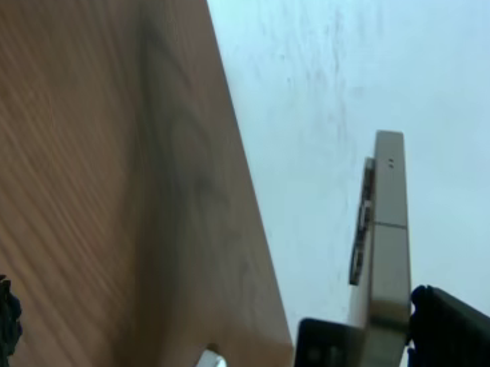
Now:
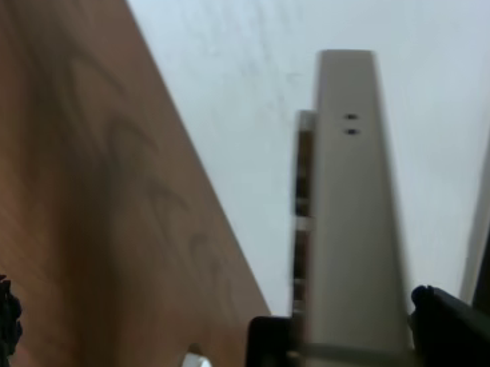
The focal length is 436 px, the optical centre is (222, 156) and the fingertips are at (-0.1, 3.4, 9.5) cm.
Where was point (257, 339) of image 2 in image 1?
[305, 336]
